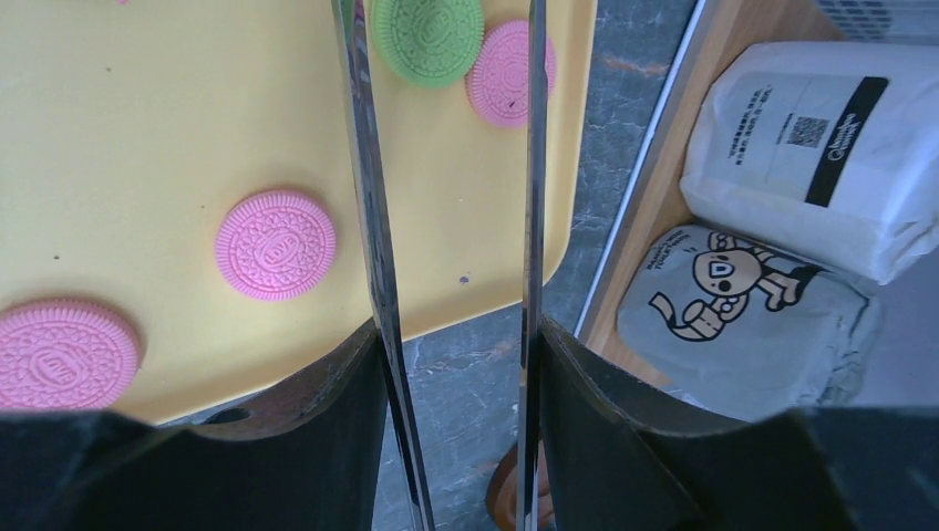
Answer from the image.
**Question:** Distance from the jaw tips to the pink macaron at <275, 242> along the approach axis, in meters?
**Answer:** 0.041 meters.

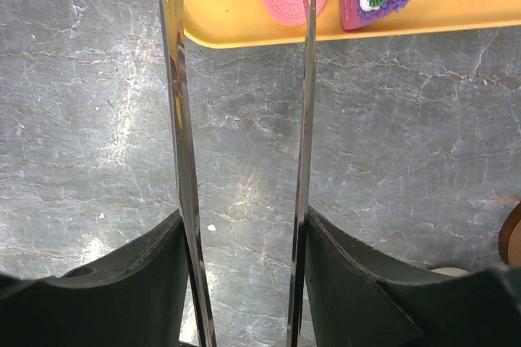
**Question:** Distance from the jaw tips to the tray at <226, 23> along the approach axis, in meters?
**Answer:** 0.135 meters.

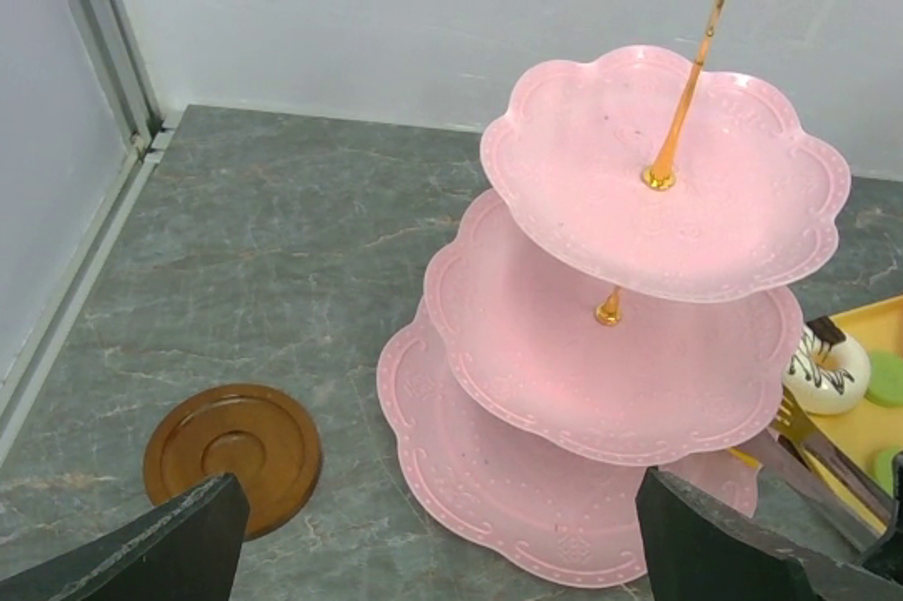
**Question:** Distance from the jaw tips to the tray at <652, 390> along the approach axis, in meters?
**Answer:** 0.166 meters.

